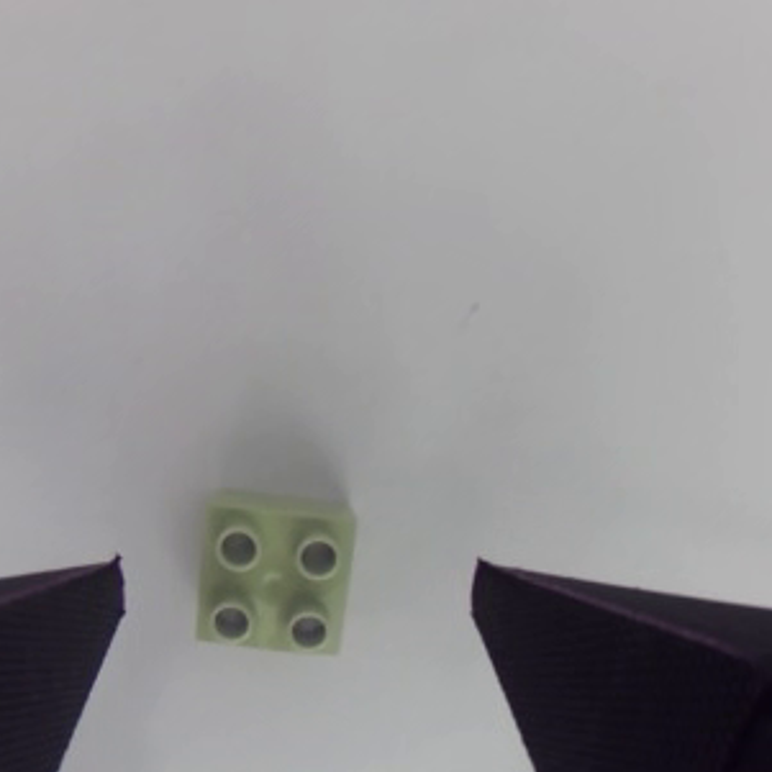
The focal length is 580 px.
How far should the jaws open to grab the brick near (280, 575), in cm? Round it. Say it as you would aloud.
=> Three centimetres.
